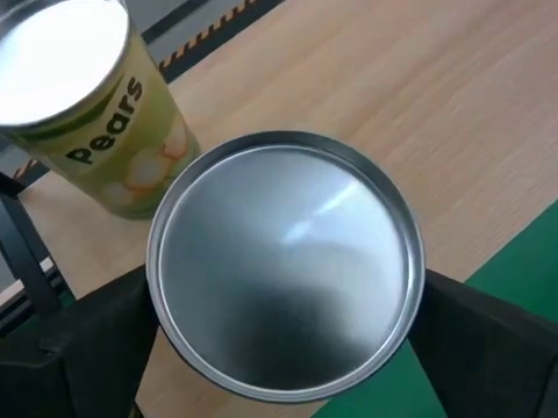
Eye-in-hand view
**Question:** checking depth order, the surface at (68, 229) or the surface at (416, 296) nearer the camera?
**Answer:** the surface at (416, 296)

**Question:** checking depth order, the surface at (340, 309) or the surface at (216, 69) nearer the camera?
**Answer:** the surface at (340, 309)

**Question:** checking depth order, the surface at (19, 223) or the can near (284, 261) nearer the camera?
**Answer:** the can near (284, 261)

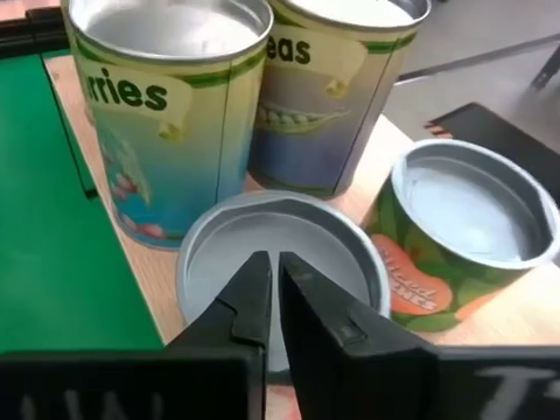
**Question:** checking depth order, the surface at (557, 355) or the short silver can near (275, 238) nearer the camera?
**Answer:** the surface at (557, 355)

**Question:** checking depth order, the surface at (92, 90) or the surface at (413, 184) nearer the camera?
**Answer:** the surface at (92, 90)

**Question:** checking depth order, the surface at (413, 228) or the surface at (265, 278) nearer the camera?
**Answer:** the surface at (265, 278)

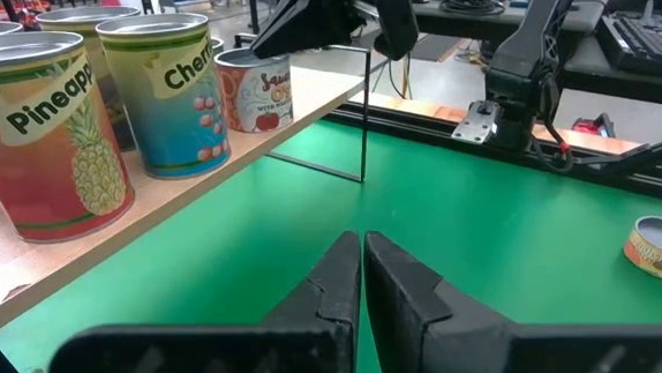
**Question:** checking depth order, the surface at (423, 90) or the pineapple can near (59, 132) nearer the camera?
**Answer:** the pineapple can near (59, 132)

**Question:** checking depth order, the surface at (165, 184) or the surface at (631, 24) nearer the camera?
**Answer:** the surface at (165, 184)

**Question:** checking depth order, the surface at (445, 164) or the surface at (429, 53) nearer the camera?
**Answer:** the surface at (445, 164)

